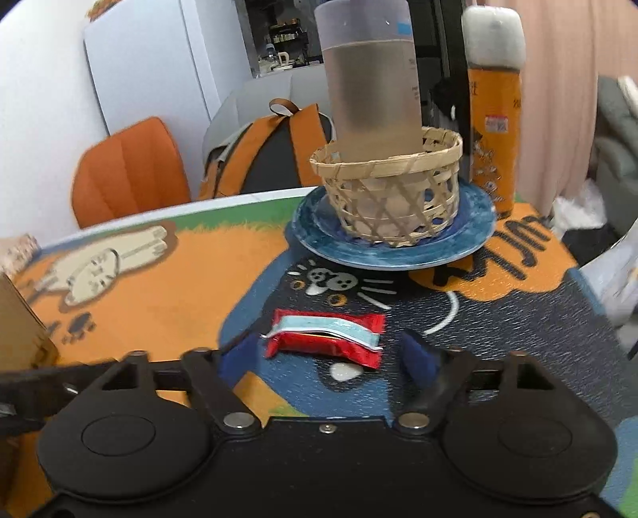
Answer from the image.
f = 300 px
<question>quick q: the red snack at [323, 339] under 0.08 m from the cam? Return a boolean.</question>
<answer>false</answer>
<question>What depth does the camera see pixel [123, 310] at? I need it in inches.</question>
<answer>Depth: 9.1 in.</answer>
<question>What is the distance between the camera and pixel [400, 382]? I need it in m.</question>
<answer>Depth: 0.145 m.</answer>
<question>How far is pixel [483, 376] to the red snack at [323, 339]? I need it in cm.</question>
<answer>roughly 9.3 cm</answer>
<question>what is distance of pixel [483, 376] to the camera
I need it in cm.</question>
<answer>Maybe 8.0 cm.</answer>
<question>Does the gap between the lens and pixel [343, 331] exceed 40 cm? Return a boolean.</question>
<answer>false</answer>
